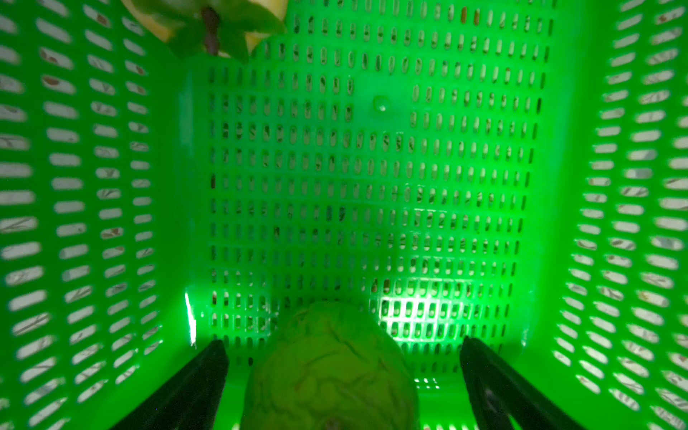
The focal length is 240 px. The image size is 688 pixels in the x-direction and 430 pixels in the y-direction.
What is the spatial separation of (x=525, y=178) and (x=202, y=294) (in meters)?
0.182

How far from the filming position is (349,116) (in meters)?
0.122

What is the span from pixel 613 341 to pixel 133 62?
0.230 m

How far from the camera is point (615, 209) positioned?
0.105m

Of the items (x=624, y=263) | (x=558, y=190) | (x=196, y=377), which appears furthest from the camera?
(x=558, y=190)

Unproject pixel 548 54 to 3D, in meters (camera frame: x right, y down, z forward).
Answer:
(0.103, -0.076, 0.121)

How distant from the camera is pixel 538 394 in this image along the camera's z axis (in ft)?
0.216

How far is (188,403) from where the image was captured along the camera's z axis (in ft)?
0.235

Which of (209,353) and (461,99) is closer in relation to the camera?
(209,353)

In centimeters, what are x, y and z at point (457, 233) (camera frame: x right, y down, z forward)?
(6.2, 0.9, 13.1)

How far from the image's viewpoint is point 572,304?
121 millimetres

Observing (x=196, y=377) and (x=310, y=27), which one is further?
(x=310, y=27)

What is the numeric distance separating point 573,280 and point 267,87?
0.576 ft

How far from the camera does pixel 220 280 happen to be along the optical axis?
12.8 cm

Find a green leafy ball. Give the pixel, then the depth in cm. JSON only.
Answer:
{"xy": [332, 368], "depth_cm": 8.1}

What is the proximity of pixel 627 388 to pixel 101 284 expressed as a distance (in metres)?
0.213

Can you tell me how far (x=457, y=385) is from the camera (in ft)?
0.475

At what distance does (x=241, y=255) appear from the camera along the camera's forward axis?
0.127 meters
